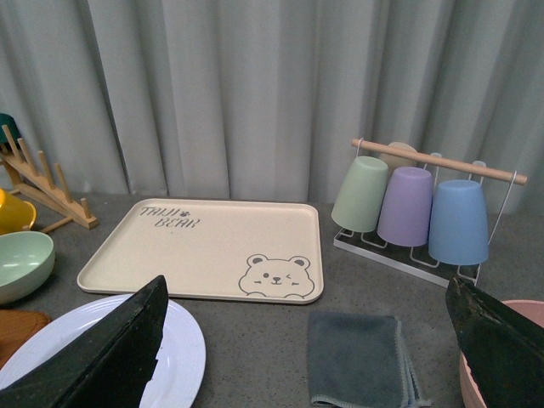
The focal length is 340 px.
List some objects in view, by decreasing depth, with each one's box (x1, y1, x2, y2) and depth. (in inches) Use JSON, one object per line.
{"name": "wooden dish rack", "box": [0, 125, 99, 233], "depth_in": 30.8}
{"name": "green cup", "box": [0, 113, 21, 144], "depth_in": 27.3}
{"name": "beige bear tray", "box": [77, 199, 323, 303], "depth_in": 23.4}
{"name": "yellow mug", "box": [0, 189, 37, 235], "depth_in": 22.2}
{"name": "cup drying rack", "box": [333, 139, 527, 287], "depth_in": 21.9}
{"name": "light green bowl", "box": [0, 231, 55, 304], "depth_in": 21.3}
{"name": "green cup", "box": [332, 156, 388, 233], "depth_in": 21.2}
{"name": "purple cup", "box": [377, 167, 434, 247], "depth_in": 19.6}
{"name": "blue cup", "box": [428, 179, 489, 266], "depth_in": 18.1}
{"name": "brown wooden board", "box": [0, 309, 51, 368], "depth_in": 17.1}
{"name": "dark gray cloth", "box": [308, 311, 430, 408], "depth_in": 15.7}
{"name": "white plate", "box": [0, 295, 206, 408], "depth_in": 14.2}

